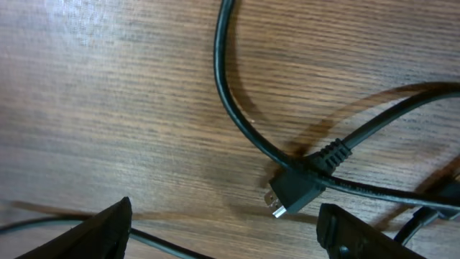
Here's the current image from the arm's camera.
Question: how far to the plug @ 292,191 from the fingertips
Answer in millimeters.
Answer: Approximately 40 mm.

